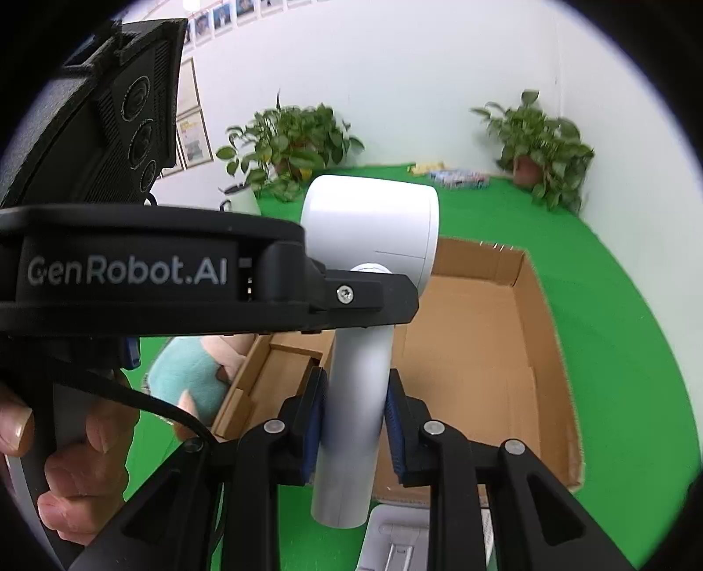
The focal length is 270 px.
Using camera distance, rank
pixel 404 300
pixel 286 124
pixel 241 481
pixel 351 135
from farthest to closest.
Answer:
pixel 351 135 > pixel 286 124 > pixel 404 300 > pixel 241 481

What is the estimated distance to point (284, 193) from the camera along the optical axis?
2.808 ft

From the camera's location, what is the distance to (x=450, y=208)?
666 mm

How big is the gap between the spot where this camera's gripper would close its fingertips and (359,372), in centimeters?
2.9

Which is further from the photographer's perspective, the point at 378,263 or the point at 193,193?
the point at 193,193

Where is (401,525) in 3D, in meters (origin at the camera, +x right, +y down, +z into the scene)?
(0.042, 0.193, 0.173)

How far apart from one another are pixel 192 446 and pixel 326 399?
0.058 meters

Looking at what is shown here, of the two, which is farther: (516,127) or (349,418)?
(516,127)

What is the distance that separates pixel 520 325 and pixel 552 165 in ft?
2.211

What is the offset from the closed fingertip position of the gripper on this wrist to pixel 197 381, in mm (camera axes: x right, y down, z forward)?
(-161, 43, 104)

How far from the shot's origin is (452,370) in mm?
298

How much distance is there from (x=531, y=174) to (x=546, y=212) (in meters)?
0.190

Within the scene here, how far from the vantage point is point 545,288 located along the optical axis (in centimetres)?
40.1

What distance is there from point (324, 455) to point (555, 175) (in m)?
0.964

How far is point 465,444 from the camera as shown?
70 mm

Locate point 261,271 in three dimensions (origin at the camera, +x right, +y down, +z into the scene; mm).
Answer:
(-22, -8, 61)

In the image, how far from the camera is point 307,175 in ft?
3.011

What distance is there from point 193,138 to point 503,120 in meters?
1.555

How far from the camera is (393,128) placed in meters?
0.935

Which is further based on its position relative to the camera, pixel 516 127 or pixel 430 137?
pixel 430 137

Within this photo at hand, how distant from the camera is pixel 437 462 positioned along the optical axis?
0.224 feet

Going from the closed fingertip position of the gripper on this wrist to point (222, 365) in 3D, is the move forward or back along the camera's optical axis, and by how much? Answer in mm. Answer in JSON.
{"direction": "forward", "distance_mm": 127}

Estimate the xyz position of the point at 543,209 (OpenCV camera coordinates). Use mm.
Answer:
(605, -301, 665)

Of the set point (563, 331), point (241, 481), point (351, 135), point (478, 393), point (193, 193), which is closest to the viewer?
point (241, 481)

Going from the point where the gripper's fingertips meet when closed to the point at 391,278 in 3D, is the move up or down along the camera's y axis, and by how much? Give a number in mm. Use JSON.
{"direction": "up", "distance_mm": 46}

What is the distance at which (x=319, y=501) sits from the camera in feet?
0.332

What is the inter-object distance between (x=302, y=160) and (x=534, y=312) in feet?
2.749
